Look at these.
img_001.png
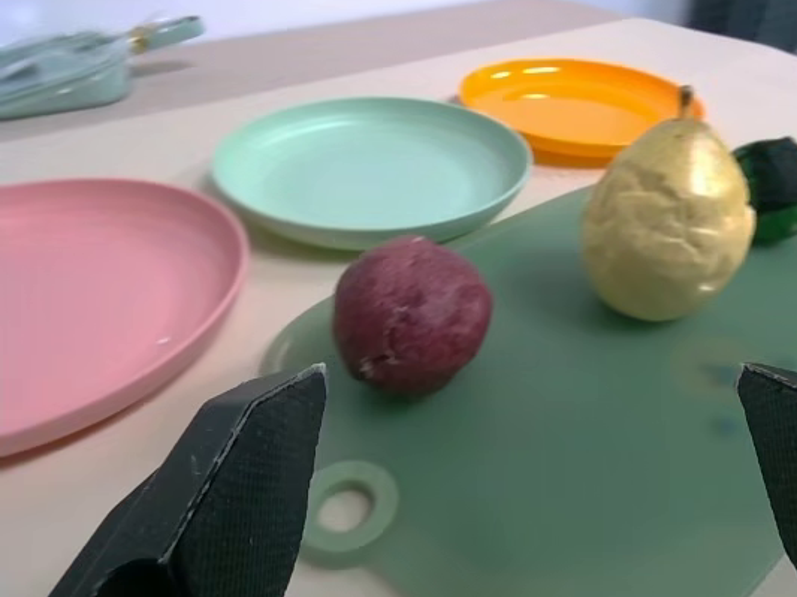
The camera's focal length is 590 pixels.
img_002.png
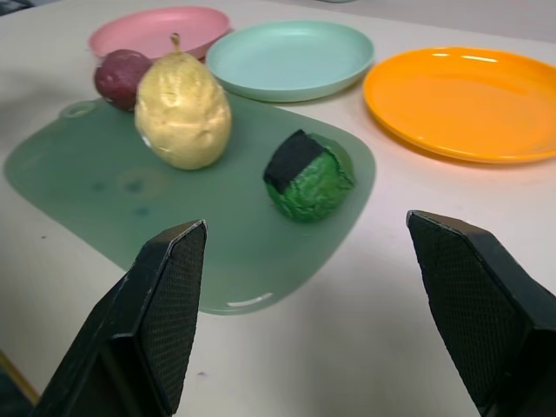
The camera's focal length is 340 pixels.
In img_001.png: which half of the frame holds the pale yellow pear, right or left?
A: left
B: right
B: right
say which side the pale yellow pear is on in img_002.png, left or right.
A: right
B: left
B: left
